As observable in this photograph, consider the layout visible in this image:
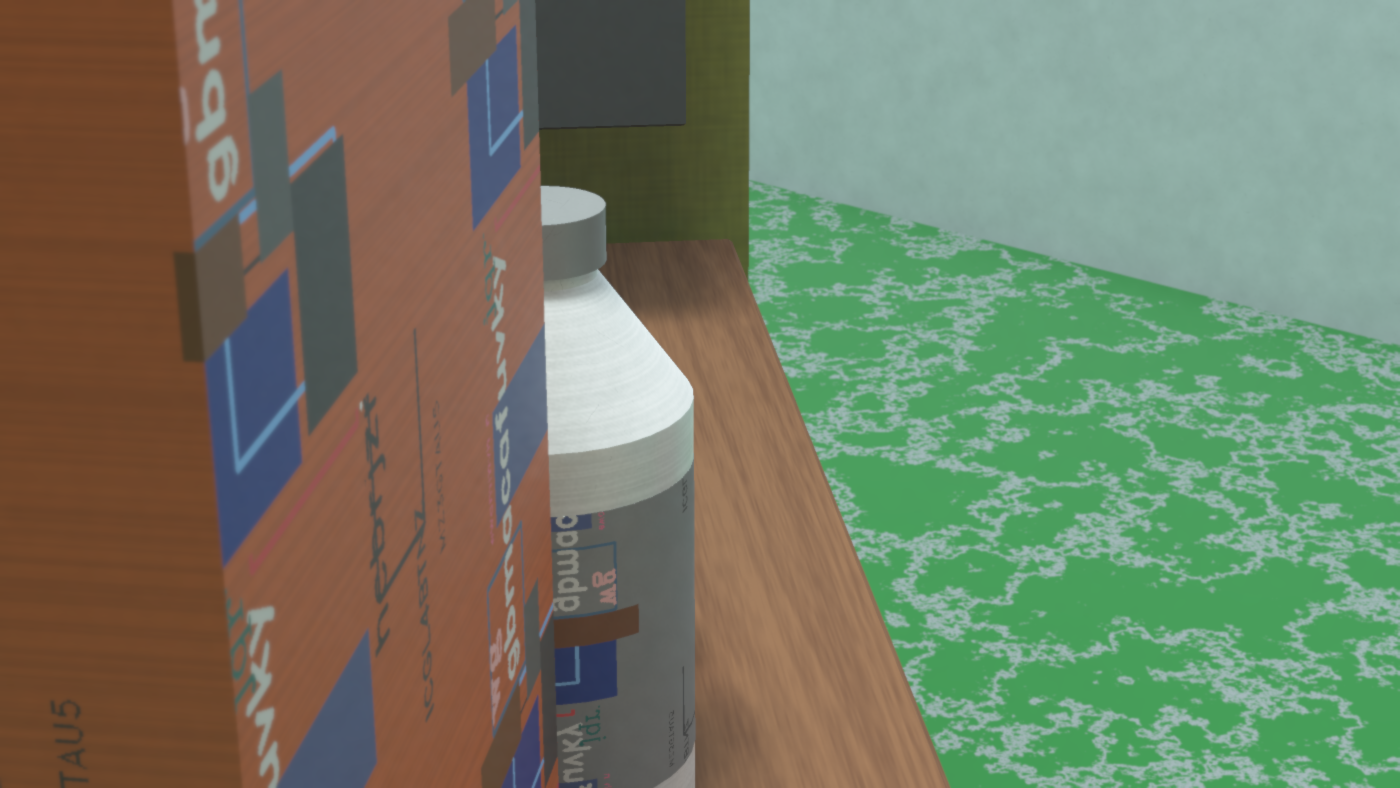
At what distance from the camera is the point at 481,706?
1.430ft

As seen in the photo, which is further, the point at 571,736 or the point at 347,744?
the point at 571,736

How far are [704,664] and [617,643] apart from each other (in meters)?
0.112

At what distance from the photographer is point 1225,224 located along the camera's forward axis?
3.283 metres

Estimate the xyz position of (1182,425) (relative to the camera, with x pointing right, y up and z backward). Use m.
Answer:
(0.603, -0.039, -2.889)

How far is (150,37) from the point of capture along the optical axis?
26.0 centimetres

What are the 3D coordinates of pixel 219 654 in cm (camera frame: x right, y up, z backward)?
(-6.0, -3.3, -29.0)

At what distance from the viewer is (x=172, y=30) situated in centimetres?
26.0

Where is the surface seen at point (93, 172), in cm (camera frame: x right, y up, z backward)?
(-7.0, 2.6, -26.8)

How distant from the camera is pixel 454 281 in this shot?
0.398 meters

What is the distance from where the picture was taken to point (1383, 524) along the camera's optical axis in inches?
103.08

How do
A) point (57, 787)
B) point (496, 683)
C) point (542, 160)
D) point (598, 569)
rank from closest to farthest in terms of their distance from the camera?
point (57, 787), point (496, 683), point (598, 569), point (542, 160)

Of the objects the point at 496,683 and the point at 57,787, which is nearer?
the point at 57,787

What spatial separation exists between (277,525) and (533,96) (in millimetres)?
170

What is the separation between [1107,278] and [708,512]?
275.1cm

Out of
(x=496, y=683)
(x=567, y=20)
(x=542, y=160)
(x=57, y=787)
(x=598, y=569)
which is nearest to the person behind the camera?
(x=57, y=787)

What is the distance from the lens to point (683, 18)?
2.674ft

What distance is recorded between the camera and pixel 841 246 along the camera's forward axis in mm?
3555

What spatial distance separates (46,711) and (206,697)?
22 mm

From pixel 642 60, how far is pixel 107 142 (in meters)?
0.563

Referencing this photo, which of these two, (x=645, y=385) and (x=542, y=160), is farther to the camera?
(x=542, y=160)

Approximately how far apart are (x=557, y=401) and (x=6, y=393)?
239 mm

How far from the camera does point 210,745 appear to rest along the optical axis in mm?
295
